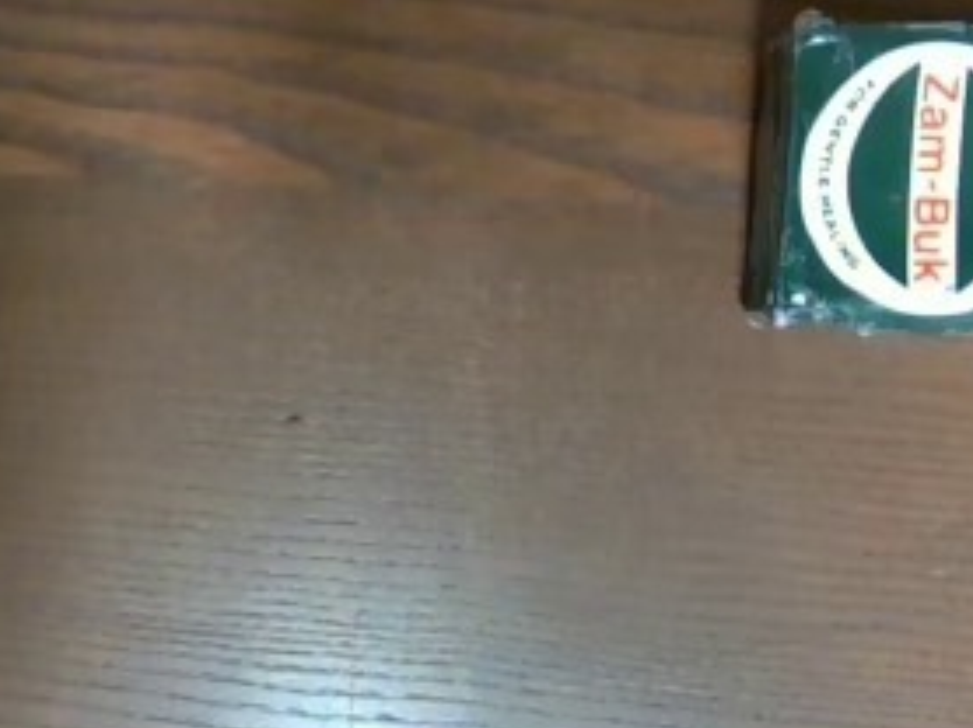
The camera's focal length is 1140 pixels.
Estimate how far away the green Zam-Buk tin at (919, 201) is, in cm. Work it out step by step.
Real span ~ 6.2 cm
Edge pixels: (914, 329), (928, 25)
Span in the image = sqrt((928 - 914)**2 + (329 - 25)**2) = 304 px
Distance = focal length * real span / span in the image = 1140 * 6.2 / 304 = 23.2 cm
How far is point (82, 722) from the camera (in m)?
0.281
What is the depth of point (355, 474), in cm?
27.1
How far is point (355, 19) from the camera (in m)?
0.260
